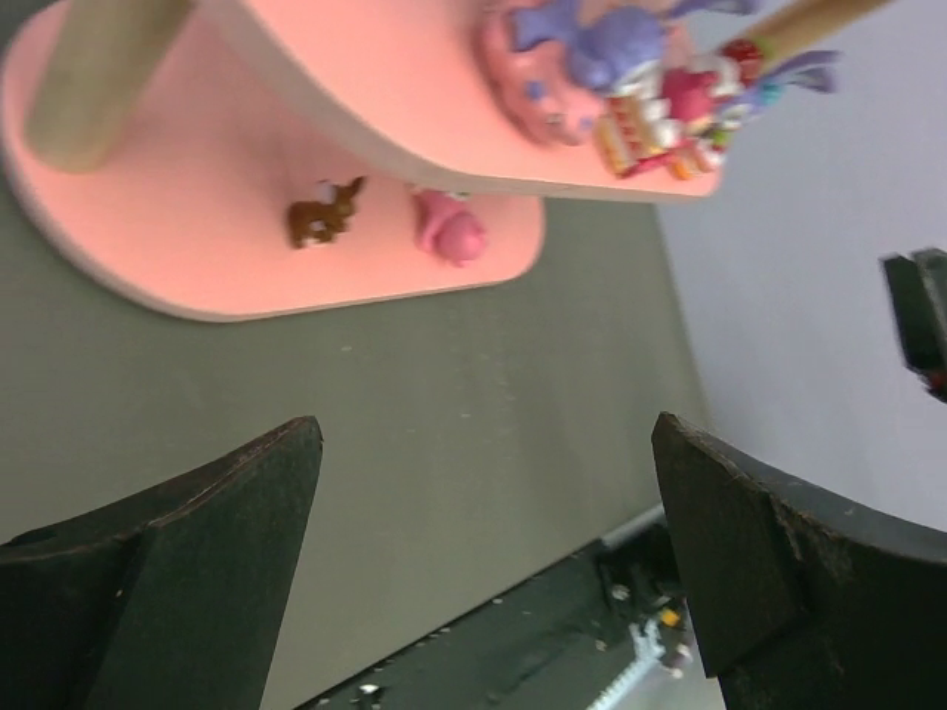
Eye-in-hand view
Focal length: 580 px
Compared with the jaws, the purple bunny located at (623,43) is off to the right.
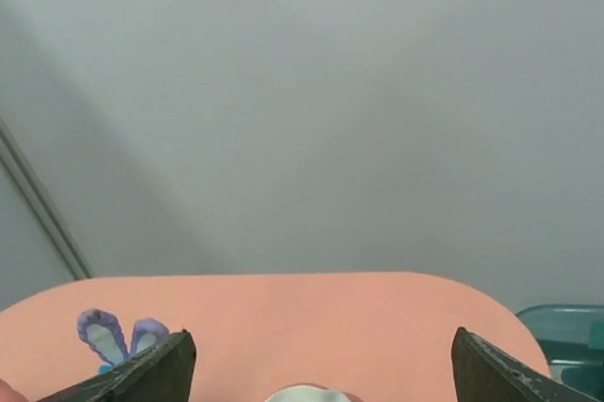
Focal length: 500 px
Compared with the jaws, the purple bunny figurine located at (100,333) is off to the left.
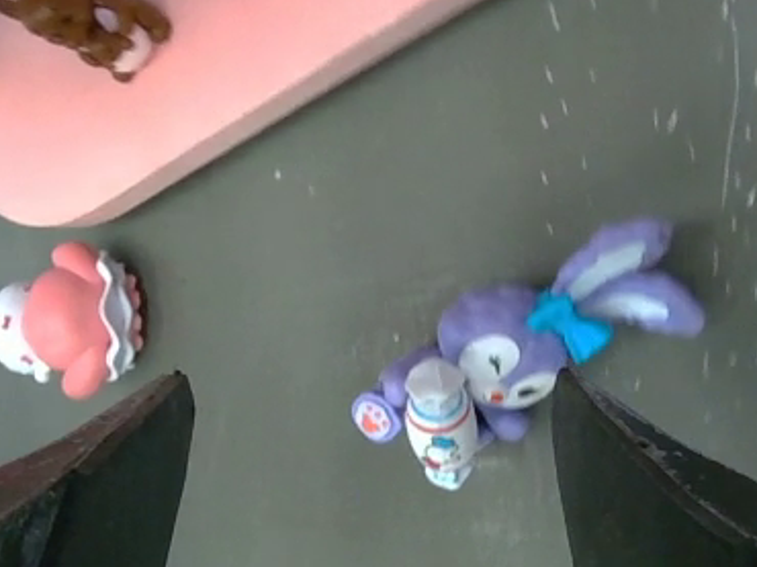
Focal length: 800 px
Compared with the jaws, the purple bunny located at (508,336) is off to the right.
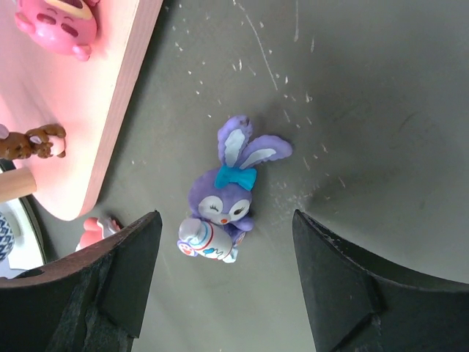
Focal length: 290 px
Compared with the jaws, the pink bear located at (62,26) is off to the left.
